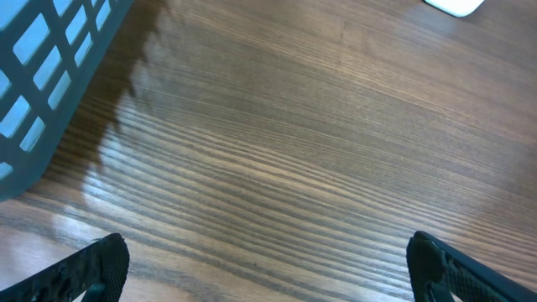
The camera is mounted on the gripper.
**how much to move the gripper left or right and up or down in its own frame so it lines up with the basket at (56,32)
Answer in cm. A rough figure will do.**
12 centimeters left, 7 centimeters up

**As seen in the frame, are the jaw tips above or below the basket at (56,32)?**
below

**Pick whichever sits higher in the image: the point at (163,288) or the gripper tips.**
the gripper tips

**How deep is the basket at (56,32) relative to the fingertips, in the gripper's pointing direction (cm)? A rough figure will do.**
10 centimeters

